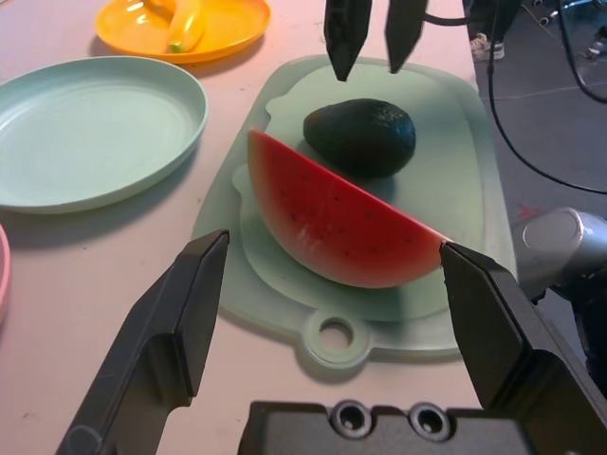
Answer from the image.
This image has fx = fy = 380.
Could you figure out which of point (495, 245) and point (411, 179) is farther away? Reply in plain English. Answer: Point (411, 179) is farther.
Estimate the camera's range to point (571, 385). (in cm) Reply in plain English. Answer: I'd estimate 7.1 cm.
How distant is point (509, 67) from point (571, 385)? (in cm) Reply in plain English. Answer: Roughly 238.1 cm.
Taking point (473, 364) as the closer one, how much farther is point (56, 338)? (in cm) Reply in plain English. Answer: It's 9.9 cm deeper.
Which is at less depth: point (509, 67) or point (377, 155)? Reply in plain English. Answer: Point (377, 155) is closer.
